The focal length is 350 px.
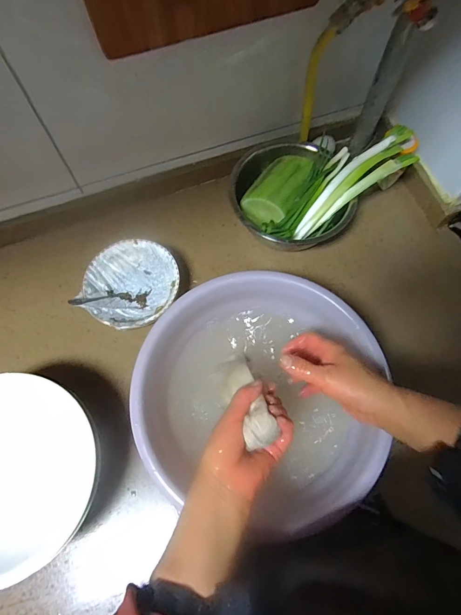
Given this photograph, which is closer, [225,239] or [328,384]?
[328,384]

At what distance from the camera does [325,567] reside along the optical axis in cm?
28.6

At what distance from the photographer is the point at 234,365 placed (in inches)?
15.83

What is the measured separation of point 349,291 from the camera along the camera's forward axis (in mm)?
592

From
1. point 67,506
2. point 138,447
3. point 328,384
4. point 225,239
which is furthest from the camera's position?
point 225,239

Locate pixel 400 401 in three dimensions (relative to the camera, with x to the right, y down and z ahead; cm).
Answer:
(16.0, 8.8, 32.8)

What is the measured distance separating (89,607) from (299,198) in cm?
64.2

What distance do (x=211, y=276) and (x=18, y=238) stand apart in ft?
1.128

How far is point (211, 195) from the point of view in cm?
65.8

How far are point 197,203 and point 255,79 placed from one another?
23.2cm

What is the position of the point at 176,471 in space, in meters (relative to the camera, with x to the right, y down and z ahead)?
(-0.067, 0.204, 0.432)

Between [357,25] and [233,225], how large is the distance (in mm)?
376

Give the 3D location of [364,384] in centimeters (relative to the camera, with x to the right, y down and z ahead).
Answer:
(13.1, 7.6, 34.1)

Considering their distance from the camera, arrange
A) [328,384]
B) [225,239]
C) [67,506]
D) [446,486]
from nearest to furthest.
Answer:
[446,486] → [328,384] → [67,506] → [225,239]

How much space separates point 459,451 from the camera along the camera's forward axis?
0.988ft

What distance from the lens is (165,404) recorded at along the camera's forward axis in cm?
45.9

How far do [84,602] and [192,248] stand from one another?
52.0cm

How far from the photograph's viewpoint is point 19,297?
0.582m

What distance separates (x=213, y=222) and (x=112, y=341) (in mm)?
274

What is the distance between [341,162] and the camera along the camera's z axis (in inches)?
22.34

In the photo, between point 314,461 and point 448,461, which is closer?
point 448,461

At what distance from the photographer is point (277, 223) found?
1.879 feet

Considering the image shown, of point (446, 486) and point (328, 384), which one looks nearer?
point (446, 486)
